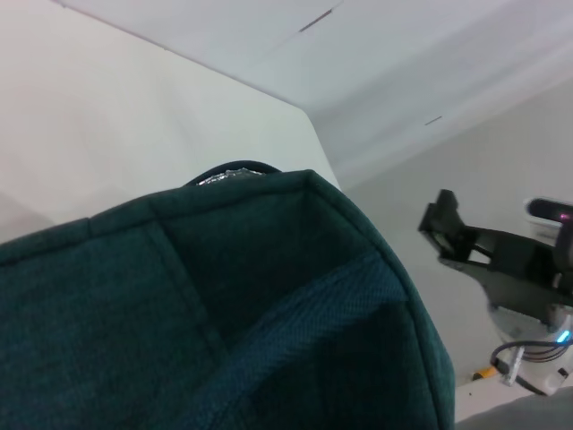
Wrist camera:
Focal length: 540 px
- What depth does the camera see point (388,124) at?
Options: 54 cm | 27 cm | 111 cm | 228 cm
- 111 cm
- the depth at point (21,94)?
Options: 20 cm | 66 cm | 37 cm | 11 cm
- 37 cm
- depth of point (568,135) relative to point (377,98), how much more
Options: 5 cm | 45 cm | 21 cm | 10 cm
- 45 cm
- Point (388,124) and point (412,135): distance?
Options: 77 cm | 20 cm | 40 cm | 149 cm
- 20 cm
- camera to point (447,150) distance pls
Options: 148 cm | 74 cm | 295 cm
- 148 cm
